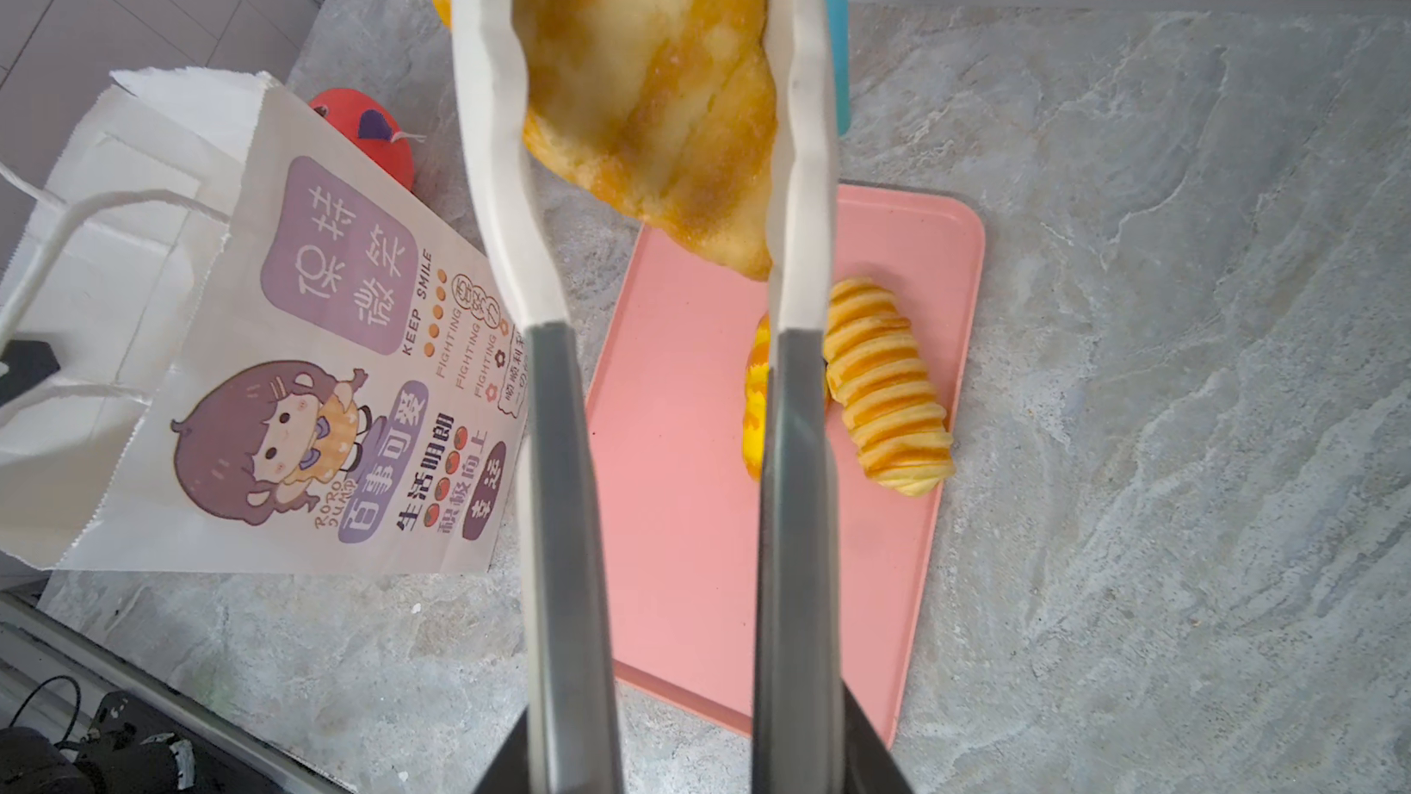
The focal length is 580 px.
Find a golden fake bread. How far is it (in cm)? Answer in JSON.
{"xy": [872, 354], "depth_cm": 38.2}
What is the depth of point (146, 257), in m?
0.317
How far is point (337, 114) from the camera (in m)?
0.521
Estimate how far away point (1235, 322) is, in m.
0.381
